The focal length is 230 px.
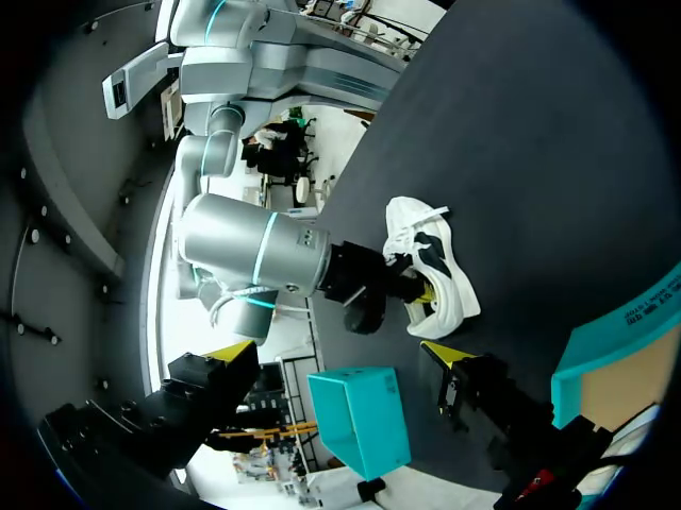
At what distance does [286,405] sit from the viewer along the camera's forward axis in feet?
7.579

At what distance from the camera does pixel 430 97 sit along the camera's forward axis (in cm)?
36.1

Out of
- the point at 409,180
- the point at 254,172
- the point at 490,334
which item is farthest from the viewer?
the point at 254,172

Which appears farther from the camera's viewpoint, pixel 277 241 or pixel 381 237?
pixel 381 237

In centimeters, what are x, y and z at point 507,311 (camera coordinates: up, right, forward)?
(-7.7, 25.3, 26.2)

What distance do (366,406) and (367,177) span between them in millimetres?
607

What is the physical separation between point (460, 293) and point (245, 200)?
414.8 cm

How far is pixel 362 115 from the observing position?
1336 millimetres

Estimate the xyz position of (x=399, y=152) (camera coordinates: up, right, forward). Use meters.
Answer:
(0.259, 0.146, 0.480)

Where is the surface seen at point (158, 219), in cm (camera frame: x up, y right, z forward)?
(64.5, -281.8, 263.3)

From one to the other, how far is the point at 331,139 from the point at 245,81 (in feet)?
8.849

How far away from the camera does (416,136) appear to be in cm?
42.1

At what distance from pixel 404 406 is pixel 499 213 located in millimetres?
486

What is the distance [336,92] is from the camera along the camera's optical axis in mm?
708

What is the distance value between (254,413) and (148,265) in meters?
2.446

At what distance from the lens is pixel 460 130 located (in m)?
0.316

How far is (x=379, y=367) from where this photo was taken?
574mm

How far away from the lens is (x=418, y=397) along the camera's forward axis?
42.2 cm

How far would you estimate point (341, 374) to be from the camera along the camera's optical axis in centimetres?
59.6

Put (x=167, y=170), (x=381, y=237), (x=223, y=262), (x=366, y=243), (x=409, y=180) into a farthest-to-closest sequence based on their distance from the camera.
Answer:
(x=167, y=170), (x=366, y=243), (x=381, y=237), (x=409, y=180), (x=223, y=262)

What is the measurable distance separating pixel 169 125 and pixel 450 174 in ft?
15.319

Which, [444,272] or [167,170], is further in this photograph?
[167,170]

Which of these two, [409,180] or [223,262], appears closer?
[223,262]
